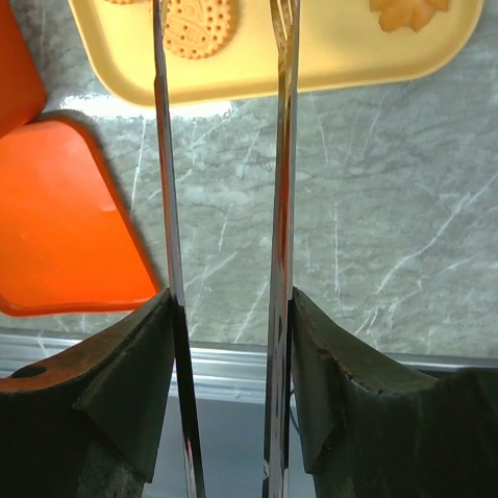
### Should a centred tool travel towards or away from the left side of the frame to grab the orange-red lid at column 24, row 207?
towards

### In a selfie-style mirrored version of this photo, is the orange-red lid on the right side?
yes

